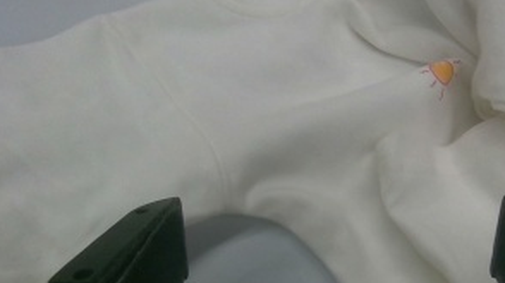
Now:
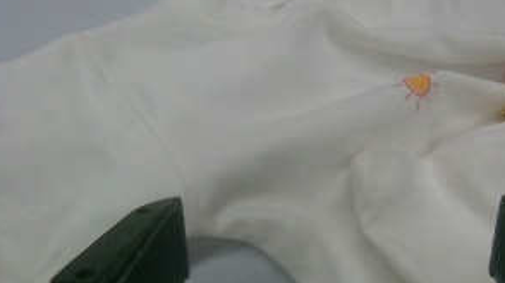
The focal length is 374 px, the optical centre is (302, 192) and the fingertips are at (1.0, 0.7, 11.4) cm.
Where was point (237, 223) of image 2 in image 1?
[266, 202]
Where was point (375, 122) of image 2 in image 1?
[400, 108]
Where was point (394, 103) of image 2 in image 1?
[419, 90]
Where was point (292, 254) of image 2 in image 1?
[319, 234]
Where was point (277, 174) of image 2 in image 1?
[305, 155]
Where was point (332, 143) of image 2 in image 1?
[358, 127]
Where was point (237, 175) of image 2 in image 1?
[266, 155]
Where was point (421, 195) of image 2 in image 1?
[444, 181]
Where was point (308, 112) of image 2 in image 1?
[333, 96]
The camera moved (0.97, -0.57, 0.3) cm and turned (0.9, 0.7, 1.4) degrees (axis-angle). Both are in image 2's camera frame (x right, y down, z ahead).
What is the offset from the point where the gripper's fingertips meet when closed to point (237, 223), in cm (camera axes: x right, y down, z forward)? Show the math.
In image 1: (266, 202)
Lens distortion: small
Without the rotation = (266, 202) rotated by (-0.9, -0.7, -1.4) degrees = (262, 209)
Disparity in x = 262 − 237 = 25 px
Pixels from centre = 262 − 302 = -40 px
Depth = (focal length × move right − pixels from centre × move ahead) / disparity = (374 × 0.97 − (-40) × 0.3) / 25 = (362.78 − (-12)) / 25 = 374.78 / 25 = 15.0 cm
Right of the camera = (x − centre x) × depth / focal length = (237 − 302) × 15.0 / 374 = -2.6 cm
Down from the camera = (y − centre y) × depth / focal length = (223 − 192) × 15.0 / 374 = 1.2 cm
Offset = (right, down, depth) − fingertips = (-2.6, 1.2, 15.0) − (1.0, 0.7, 11.4) = (-3.6, 0.5, 3.6) cm
Between the fingers? no
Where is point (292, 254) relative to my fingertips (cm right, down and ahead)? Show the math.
In image 1: (319, 234)
Lens distortion: small
Without the rotation = (319, 234) rotated by (-0.9, -0.7, -1.4) degrees = (316, 240)
Disparity in x = 316 − 292 = 24 px
Pixels from centre = 316 − 302 = 14 px
Depth = (focal length × move right − pixels from centre × move ahead) / disparity = (374 × 0.97 − 14 × 0.3) / 24 = (362.78 − 4.2) / 24 = 358.58 / 24 = 14.9 cm
Right of the camera = (x − centre x) × depth / focal length = (292 − 302) × 14.9 / 374 = -0.4 cm
Down from the camera = (y − centre y) × depth / focal length = (254 − 192) × 14.9 / 374 = 2.5 cm
Offset = (right, down, depth) − fingertips = (-0.4, 2.5, 14.9) − (1.0, 0.7, 11.4) = (-1.4, 1.8, 3.5) cm
Between the fingers? no
